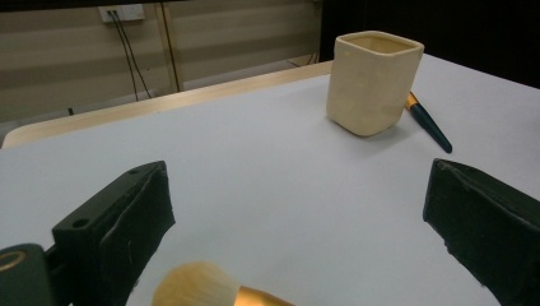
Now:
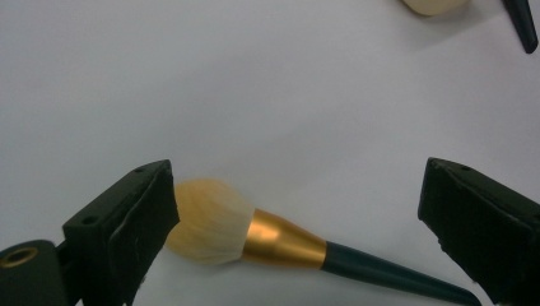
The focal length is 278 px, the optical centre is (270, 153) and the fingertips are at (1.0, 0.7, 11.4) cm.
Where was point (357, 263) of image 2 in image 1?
out of view
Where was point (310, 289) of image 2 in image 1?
out of view
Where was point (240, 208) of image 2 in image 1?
[227, 282]
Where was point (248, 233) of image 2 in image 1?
[235, 304]
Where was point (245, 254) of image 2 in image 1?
out of view
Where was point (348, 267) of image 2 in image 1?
out of view
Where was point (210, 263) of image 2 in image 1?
out of view
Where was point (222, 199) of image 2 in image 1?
[211, 273]
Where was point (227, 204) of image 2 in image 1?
[215, 277]
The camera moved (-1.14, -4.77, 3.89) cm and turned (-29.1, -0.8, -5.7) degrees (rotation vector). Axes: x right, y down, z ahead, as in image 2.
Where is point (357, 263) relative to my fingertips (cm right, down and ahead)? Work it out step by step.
Match in image 1: out of view, so can't triangulate
Depth ≈ 16.0 cm
Right of the camera = (x - centre x) × depth / focal length = (357 - 270) × 16.0 / 278 = 5.0 cm
Down from the camera = (y - centre y) × depth / focal length = (263 - 153) × 16.0 / 278 = 6.3 cm
From the fingertips = (right, down, depth) - fingertips = (5.0, 6.3, 16.0) - (1.0, 0.7, 11.4) = (4.0, 5.6, 4.6) cm
Is that point where the fingertips would close? no
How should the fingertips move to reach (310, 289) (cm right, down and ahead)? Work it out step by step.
Match in image 1: out of view, so can't triangulate
Depth ≈ 16.9 cm
Right of the camera = (x - centre x) × depth / focal length = (310 - 270) × 16.9 / 278 = 2.4 cm
Down from the camera = (y - centre y) × depth / focal length = (289 - 153) × 16.9 / 278 = 8.3 cm
From the fingertips = (right, down, depth) - fingertips = (2.4, 8.3, 16.9) - (1.0, 0.7, 11.4) = (1.4, 7.6, 5.5) cm
Is that point where the fingertips would close? no
